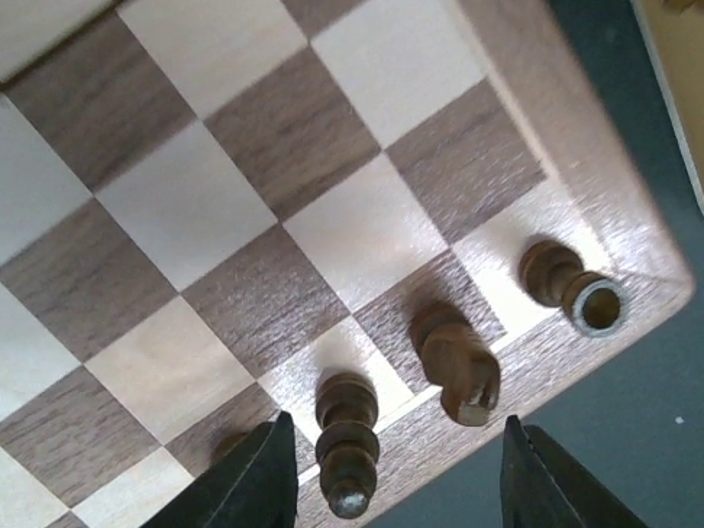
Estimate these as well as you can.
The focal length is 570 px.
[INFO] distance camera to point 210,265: 14.2cm
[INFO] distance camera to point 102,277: 14.1cm
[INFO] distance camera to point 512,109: 13.6cm
